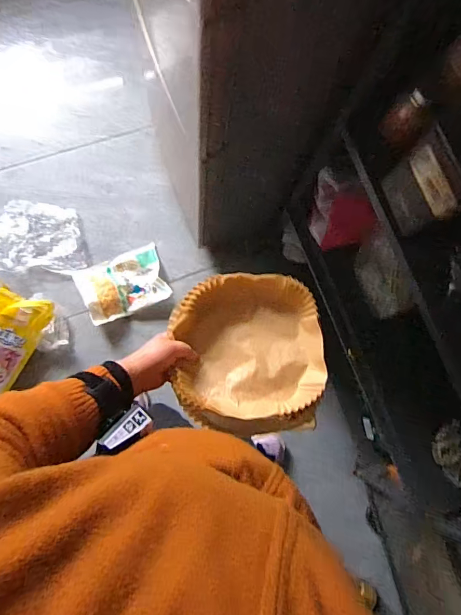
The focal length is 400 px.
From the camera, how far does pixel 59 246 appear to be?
4.563ft

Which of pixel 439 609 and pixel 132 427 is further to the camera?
pixel 439 609

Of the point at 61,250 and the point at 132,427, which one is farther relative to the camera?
the point at 61,250

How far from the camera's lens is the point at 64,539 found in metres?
0.21

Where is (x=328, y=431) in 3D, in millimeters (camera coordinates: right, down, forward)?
(349, 443, 1410)

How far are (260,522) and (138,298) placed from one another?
1172 millimetres

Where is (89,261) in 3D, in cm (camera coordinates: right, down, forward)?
(-50.0, -16.4, 139.8)

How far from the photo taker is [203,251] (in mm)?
1424

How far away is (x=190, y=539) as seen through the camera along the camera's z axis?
0.799ft

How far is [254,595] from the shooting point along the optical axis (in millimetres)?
232

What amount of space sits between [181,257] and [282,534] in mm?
1216

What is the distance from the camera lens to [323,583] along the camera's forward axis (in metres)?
0.27

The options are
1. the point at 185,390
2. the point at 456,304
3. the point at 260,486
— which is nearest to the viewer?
the point at 260,486

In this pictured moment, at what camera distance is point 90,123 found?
5.062ft

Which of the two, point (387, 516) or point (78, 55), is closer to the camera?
point (387, 516)

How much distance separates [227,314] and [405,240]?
1.105ft

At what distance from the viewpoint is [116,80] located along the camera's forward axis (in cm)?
175.1

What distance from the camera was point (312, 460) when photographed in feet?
4.82

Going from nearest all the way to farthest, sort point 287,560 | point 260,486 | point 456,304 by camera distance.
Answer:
1. point 287,560
2. point 260,486
3. point 456,304

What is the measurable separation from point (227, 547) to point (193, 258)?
123.2 centimetres

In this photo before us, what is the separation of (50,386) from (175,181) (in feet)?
3.62

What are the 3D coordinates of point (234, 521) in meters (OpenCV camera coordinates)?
(0.003, 0.150, 0.278)

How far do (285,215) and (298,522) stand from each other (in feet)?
3.55
